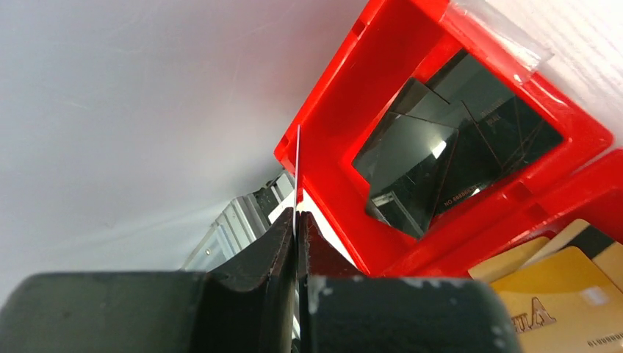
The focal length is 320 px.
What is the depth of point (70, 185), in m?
0.235
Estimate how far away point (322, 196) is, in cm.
26.0
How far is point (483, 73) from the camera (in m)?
0.196
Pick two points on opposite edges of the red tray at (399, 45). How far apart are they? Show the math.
Real size: about 12.2 cm
Opposite edges: (353, 25), (498, 219)
Size in pixels = sqrt((498 - 353)^2 + (219 - 25)^2) = 242 px
